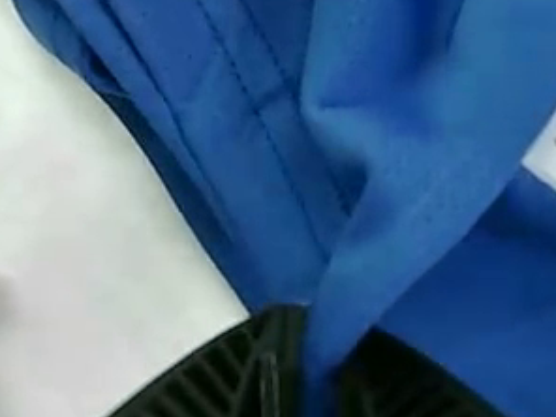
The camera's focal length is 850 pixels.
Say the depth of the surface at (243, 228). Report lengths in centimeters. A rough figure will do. About 17 centimeters
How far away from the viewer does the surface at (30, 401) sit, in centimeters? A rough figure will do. About 21 centimeters
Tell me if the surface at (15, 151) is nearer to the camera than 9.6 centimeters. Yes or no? No
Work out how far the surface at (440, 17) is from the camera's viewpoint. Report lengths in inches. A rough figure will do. About 6 inches
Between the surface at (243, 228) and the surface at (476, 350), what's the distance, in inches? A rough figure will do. About 2 inches
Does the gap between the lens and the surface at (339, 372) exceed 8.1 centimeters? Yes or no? Yes
